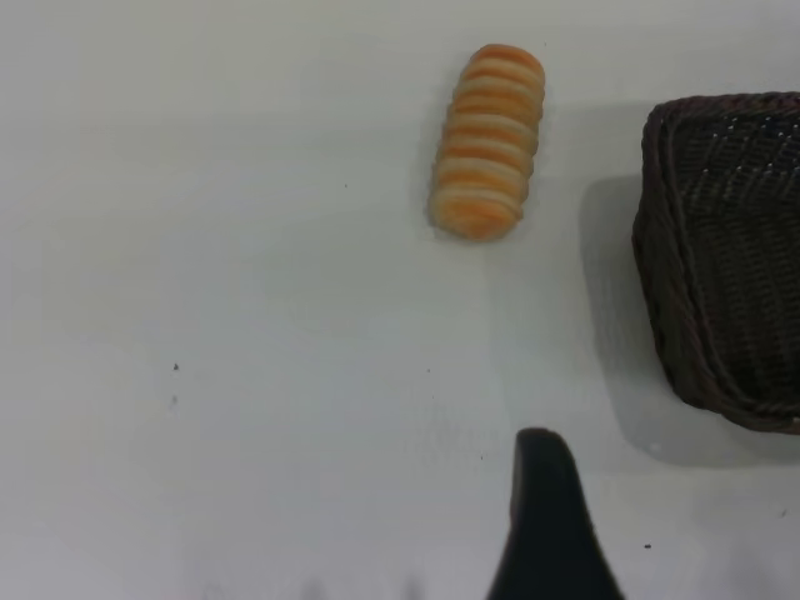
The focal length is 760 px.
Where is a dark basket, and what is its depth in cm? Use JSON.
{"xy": [718, 219], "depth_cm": 52.3}
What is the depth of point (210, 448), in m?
0.453
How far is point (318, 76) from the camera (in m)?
0.559
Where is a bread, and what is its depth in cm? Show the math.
Position in the image: (490, 134)
Opposite edges: (443, 133), (535, 152)
Span in the image = √((535 - 443)² + (152 - 133)²) = 94 px
True span ≈ 6.3 cm
Distance from the camera = focal length × true span / span in the image = 760 × 6.3 / 94 = 50.9 cm
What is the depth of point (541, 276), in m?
0.514
